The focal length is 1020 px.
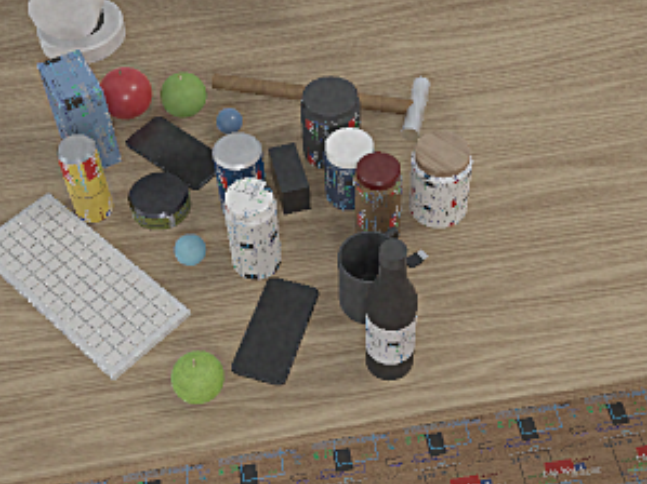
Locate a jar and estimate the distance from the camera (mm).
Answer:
[327, 113], 1383 mm

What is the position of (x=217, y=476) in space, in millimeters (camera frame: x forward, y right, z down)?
(1932, -199, 437)

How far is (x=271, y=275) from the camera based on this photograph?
1367 millimetres

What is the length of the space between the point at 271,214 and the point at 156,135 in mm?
332

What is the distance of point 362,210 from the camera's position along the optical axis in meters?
1.322

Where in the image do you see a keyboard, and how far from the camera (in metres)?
[83, 284], 1.347 metres

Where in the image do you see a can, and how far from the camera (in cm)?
[159, 199], 140.6 cm

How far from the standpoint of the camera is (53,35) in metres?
1.589

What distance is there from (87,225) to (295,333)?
0.340 m

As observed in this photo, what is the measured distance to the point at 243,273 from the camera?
1352 mm

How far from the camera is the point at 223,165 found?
52.30 inches

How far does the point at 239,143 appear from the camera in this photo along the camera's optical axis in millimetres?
1348

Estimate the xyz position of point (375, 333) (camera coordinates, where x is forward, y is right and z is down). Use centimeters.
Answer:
(119.3, 6.0, 10.6)

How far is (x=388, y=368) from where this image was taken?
48.95 inches

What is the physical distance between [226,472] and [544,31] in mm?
990

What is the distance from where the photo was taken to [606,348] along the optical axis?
1.286 metres
